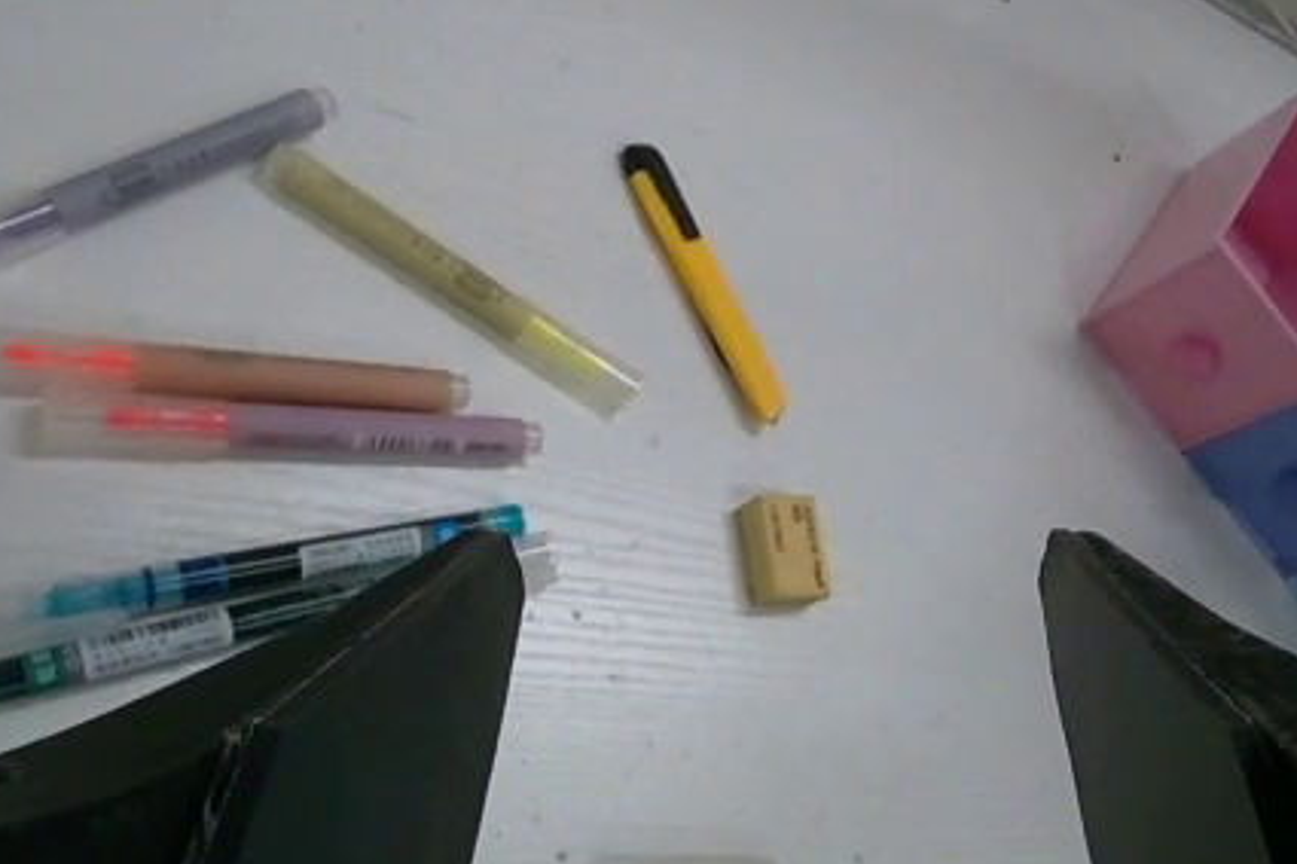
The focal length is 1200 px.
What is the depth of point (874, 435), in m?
0.42
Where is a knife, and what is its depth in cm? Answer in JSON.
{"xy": [703, 282], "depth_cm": 38.8}
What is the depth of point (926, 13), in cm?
53.3
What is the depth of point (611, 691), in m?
0.33
